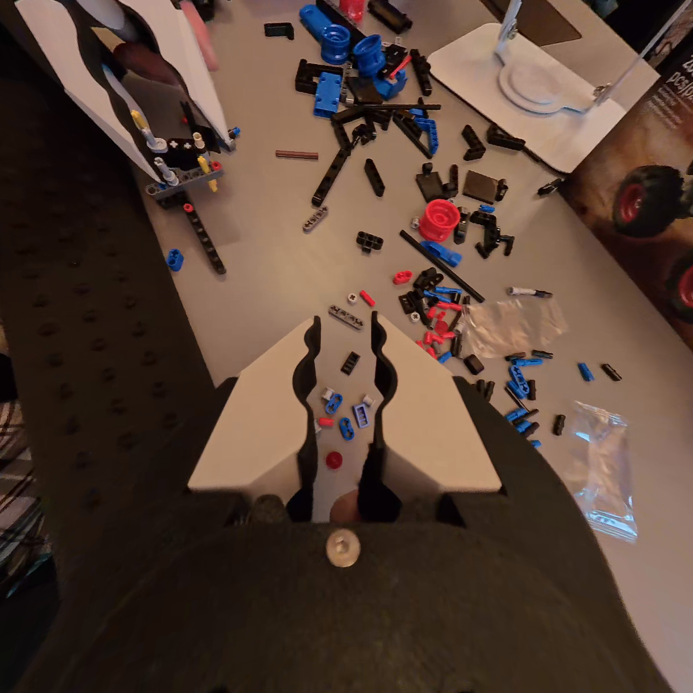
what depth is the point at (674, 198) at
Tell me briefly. In camera coordinates, the point at (674, 198) has a depth of 23.0 centimeters.
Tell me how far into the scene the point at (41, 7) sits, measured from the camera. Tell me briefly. The distance between the lens and the point at (41, 7) is 16.3 centimeters.
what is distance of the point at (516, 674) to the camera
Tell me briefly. From where the picture was taken, the point at (516, 674) is about 3.8 centimeters away.
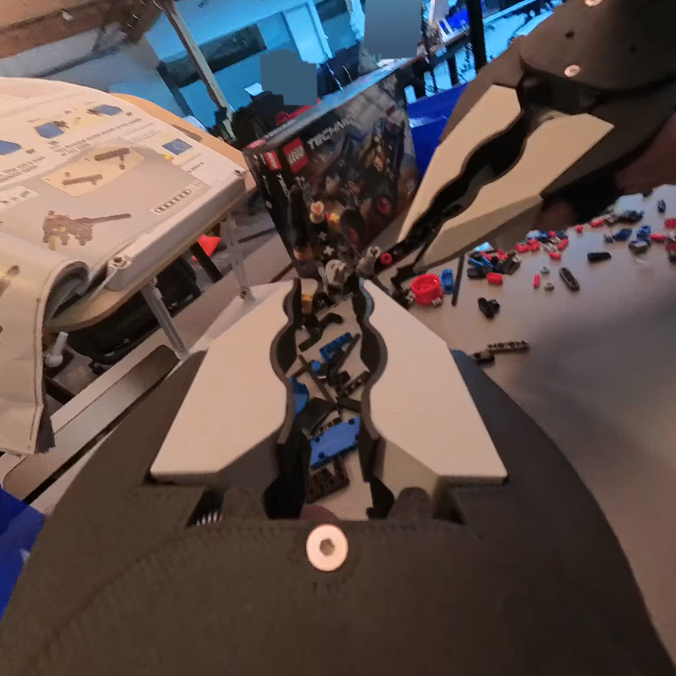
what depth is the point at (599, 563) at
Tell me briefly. In camera coordinates, the point at (599, 563) has a depth of 5.4 centimeters.
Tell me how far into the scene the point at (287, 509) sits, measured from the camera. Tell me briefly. The distance between the lens and the point at (287, 509) is 24.1 centimeters.
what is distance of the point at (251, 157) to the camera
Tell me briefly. From where the picture was taken, the point at (251, 157) is about 38.2 centimeters away.
